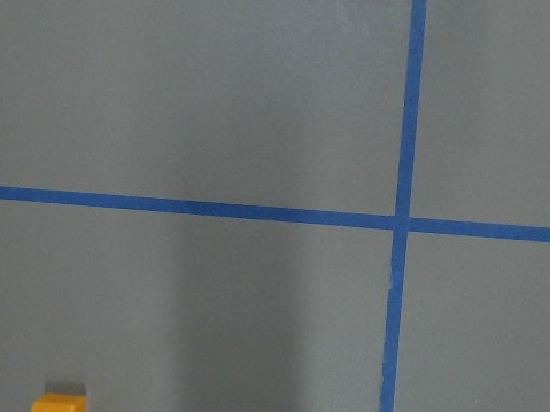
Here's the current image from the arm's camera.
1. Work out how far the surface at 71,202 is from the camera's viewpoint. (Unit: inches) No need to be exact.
16 in
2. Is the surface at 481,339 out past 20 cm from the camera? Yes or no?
yes
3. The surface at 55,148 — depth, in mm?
404 mm
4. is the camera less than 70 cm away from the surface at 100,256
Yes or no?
yes
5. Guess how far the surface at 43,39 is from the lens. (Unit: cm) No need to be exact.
41 cm
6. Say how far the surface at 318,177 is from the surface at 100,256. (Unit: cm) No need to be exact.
17 cm
